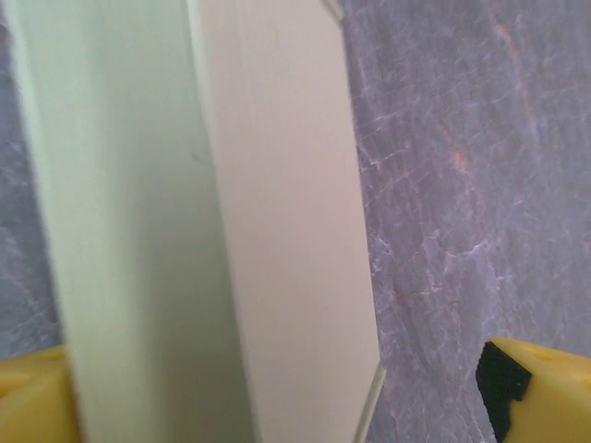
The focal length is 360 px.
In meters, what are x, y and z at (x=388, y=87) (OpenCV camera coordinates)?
(0.050, -0.074, 0.202)

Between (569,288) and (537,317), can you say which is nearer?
(537,317)

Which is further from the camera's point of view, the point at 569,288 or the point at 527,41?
the point at 569,288

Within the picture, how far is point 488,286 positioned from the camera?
255 millimetres

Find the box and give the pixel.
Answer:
[231,231]

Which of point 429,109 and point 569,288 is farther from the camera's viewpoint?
point 569,288

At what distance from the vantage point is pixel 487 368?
0.089 meters

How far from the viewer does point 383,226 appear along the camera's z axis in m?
0.201

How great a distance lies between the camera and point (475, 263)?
0.246 meters

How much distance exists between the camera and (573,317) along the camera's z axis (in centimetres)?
32.6

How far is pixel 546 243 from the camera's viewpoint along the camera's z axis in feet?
0.981

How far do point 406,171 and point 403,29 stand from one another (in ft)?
0.271

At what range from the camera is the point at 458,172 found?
0.775 ft

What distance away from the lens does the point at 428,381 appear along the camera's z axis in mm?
221

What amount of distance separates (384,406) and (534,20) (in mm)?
314

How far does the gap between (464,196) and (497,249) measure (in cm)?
5.4

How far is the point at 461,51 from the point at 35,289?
0.266m

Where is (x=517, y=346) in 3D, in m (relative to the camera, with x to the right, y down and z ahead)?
(0.050, 0.029, 0.082)
